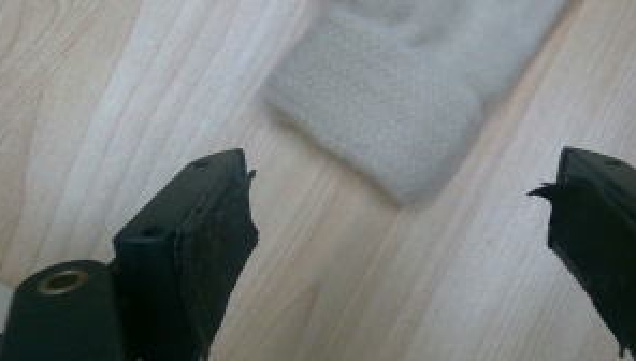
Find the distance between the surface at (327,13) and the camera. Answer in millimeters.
approx. 183 mm
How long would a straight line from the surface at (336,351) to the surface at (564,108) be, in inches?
approx. 5.5 in
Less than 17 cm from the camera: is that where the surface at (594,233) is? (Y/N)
Y
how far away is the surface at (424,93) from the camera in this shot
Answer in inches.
approx. 7.0 in
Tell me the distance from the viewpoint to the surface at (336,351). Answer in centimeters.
approx. 17.7 cm
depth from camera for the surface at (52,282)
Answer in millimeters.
approx. 76 mm
